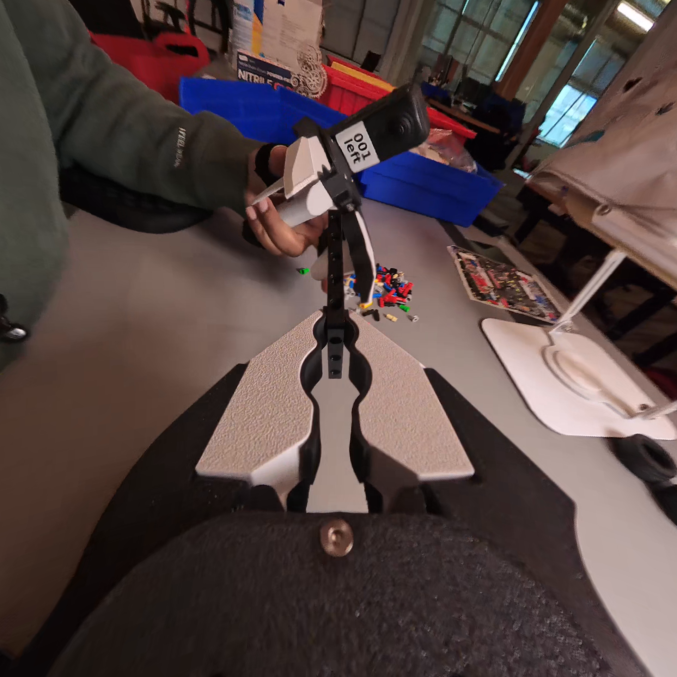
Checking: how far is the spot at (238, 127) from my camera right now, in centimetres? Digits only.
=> 52.3
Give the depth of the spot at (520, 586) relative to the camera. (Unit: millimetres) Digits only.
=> 44
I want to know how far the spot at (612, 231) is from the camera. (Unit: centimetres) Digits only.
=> 28.8
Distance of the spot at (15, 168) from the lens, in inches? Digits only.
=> 7.1
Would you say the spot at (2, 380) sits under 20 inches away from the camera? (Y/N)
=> Y
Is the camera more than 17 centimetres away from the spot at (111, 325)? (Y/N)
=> Y
